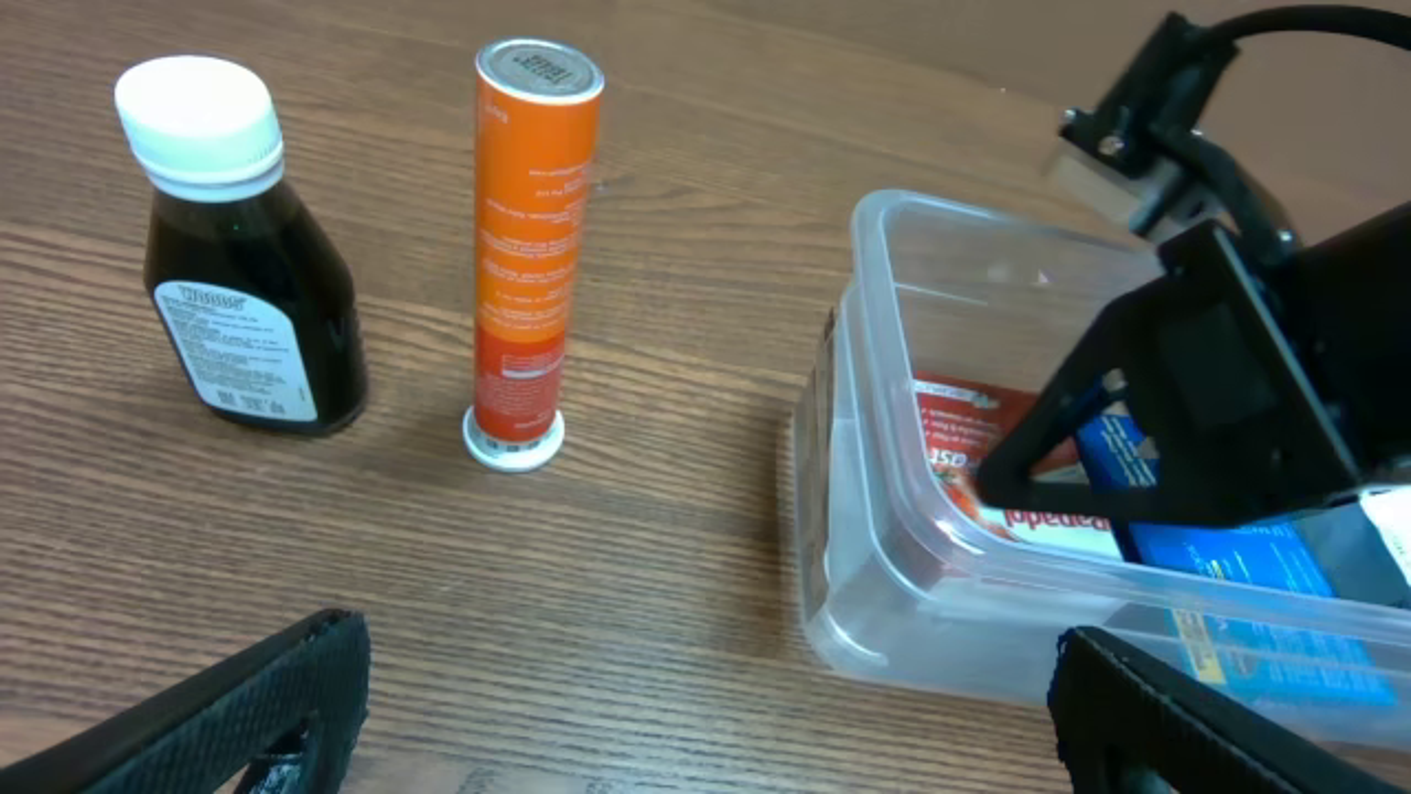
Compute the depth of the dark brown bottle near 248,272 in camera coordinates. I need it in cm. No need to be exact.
18
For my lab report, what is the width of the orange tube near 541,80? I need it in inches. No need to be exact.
1
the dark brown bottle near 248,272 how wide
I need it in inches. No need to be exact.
2
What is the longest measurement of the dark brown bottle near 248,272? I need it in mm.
110
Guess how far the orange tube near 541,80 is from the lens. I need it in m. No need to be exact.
0.15
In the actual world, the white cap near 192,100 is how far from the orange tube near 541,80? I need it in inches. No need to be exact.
3
